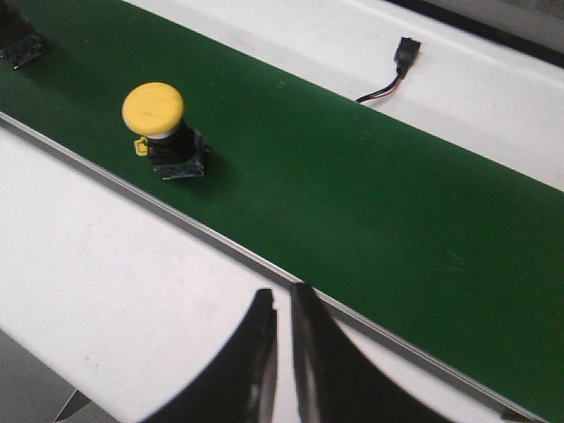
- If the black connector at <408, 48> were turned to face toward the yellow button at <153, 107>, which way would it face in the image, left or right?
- Left
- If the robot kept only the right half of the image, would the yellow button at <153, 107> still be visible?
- No
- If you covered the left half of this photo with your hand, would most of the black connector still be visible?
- Yes
